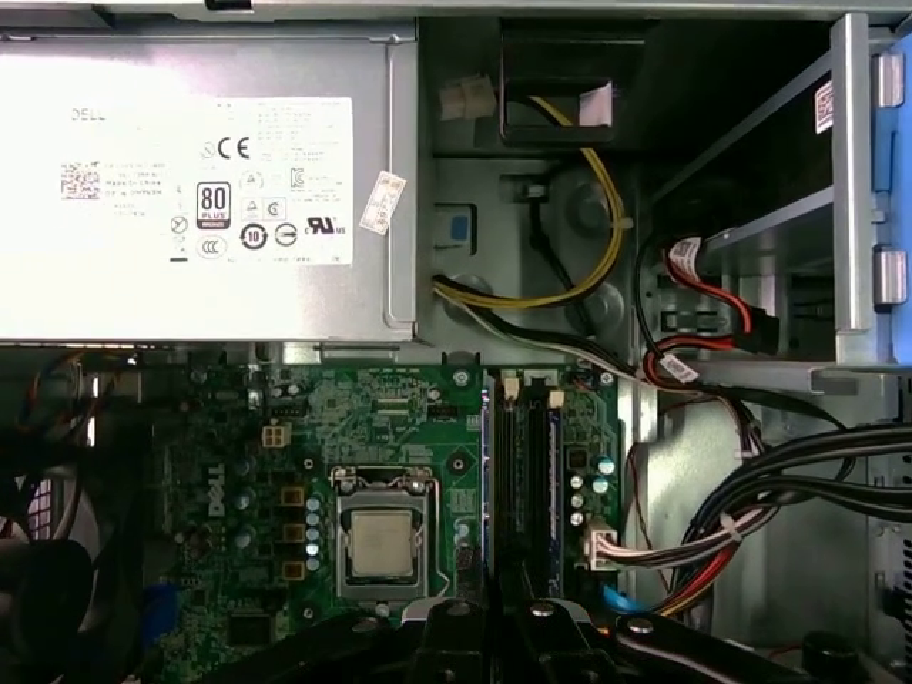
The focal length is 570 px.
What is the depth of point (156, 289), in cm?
14.2
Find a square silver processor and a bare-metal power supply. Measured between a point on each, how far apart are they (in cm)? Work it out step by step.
Square silver processor: at (382, 542), depth ≈ 27.6 cm
Bare-metal power supply: at (201, 187), depth ≈ 14.2 cm
Offset across the image ≈ 13.8 cm
Depth offset = 27.6 - 14.2 = 13.4 cm
Straight-line distance = √(offset across the image² + depth offset²) = √(13.8² + 13.4²) = 19.2 cm
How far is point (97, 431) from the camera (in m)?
0.24
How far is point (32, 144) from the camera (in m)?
0.14
